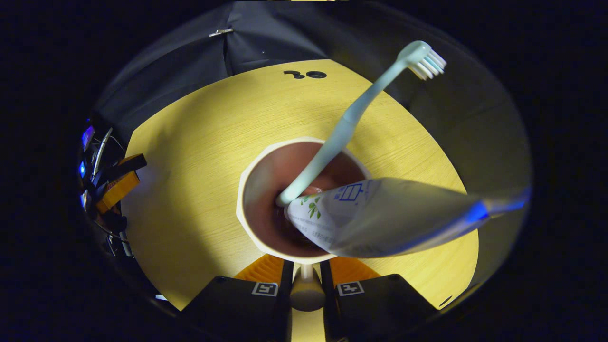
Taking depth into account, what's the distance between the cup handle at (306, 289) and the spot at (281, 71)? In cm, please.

48.5 cm.

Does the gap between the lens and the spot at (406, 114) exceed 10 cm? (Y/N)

Y.

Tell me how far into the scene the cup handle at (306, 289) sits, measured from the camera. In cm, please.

6.3 cm.

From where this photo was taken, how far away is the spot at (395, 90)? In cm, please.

25.0 cm.

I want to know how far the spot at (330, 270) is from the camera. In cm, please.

8.2 cm.

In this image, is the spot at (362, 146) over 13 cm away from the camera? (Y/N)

Y.

